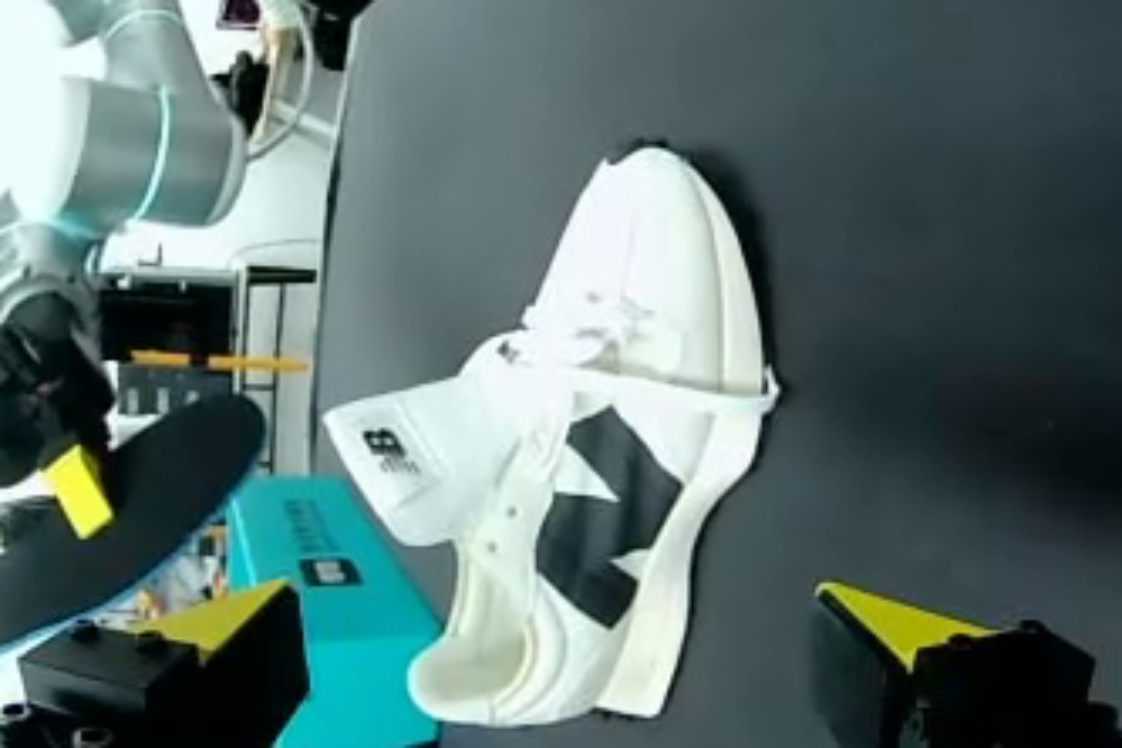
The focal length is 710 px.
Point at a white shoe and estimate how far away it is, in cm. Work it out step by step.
Position in the image: (577, 459)
Edges: (383, 515), (775, 391)
Apparent size = sqrt((775 - 383)^2 + (515 - 391)^2) = 411 px
Real size: about 16.2 cm
Depth = focal length * real size / apparent size = 710 * 16.2 / 411 = 28.0 cm
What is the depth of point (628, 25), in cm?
39.9
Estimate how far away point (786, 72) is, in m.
0.292
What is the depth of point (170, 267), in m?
2.755
